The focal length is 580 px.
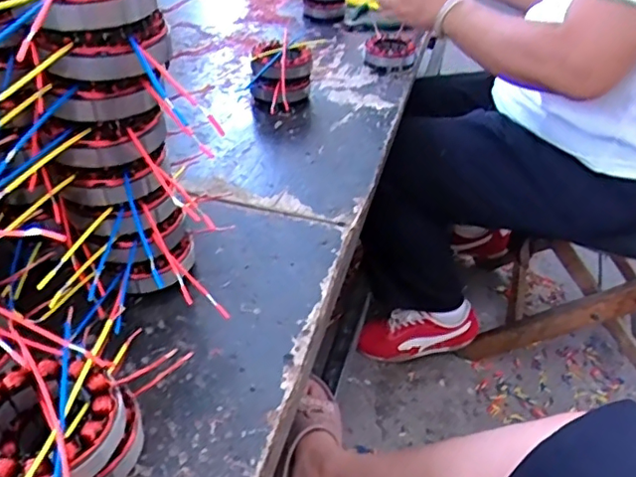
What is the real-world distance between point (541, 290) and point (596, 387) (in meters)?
0.267

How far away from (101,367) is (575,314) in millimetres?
856

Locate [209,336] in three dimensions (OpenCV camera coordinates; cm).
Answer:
(-8.9, 8.0, 48.0)

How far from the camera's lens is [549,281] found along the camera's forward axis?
1.307 m

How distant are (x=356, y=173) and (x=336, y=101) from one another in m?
0.203

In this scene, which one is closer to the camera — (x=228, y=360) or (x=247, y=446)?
(x=247, y=446)

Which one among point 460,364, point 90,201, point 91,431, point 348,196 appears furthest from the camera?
point 460,364

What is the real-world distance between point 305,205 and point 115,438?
0.333 meters

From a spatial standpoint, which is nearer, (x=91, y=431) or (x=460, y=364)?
(x=91, y=431)

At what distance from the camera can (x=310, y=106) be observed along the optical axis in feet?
2.741

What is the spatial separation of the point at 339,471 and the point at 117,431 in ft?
1.275

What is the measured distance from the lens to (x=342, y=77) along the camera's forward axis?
907mm

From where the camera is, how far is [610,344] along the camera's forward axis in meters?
1.148

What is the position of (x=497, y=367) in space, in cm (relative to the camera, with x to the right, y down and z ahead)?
(35.4, 25.4, 112.8)

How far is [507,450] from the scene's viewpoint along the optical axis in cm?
53.2

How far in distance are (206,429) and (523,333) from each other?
77.1cm

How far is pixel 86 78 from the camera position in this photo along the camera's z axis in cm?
38.7

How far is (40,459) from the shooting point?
32.2 centimetres

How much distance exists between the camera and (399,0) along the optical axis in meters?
0.908

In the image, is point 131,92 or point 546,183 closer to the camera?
point 131,92

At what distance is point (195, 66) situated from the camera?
902 millimetres

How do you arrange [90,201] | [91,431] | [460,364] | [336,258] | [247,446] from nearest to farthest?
[91,431] < [247,446] < [90,201] < [336,258] < [460,364]

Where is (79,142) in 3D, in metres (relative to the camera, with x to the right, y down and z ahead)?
(-0.166, -0.067, 0.410)
